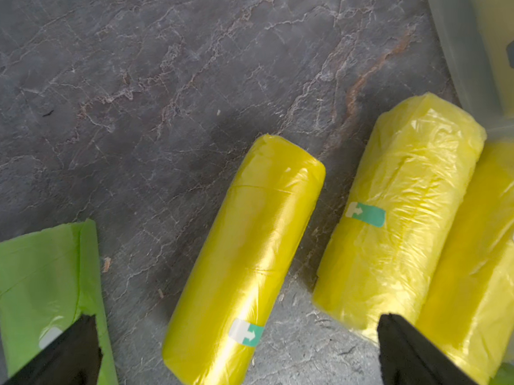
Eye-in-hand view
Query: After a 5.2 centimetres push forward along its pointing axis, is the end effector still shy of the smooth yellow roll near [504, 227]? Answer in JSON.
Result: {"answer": true}
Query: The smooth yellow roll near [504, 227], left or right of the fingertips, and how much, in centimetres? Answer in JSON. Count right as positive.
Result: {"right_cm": 15.8}
